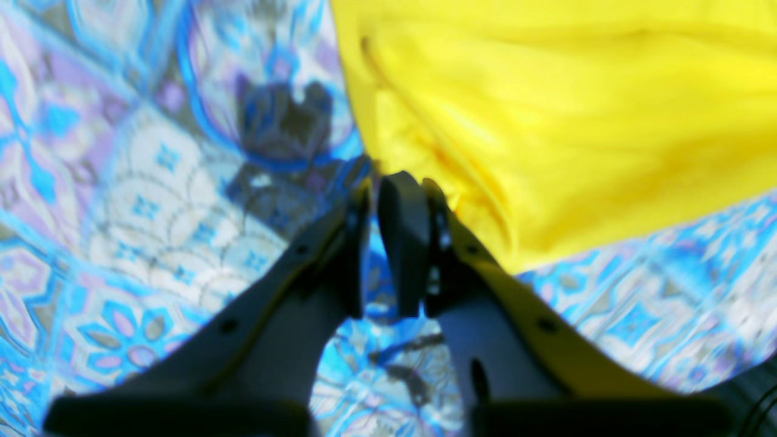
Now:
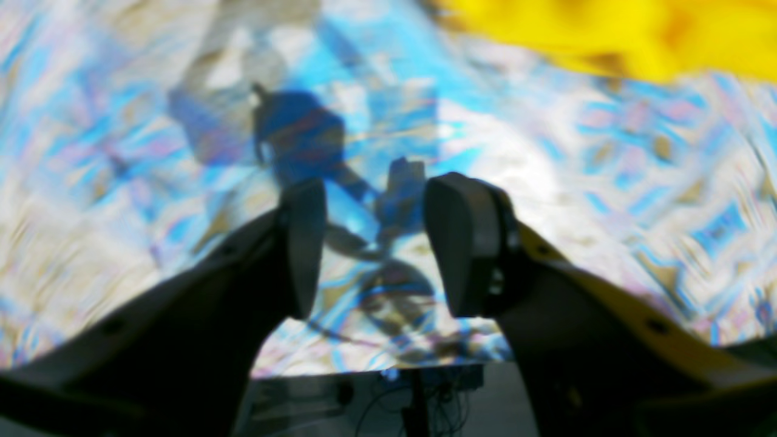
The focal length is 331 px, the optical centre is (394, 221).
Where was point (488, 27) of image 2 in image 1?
hidden
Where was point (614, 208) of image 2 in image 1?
hidden
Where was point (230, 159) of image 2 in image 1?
hidden
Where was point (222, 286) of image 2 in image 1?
on the gripper
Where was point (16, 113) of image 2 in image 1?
[55, 335]
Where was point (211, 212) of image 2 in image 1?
hidden
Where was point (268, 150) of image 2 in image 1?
hidden
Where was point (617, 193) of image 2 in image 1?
hidden
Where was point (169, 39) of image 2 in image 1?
[171, 273]
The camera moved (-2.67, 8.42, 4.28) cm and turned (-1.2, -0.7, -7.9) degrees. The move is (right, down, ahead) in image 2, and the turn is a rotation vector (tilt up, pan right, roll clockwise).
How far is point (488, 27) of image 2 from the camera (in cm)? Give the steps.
Same point in image 1: hidden, so can't triangulate
Depth ≈ 14.0 cm
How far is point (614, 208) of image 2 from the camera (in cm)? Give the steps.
Same point in image 1: hidden, so can't triangulate
Depth ≈ 17.5 cm
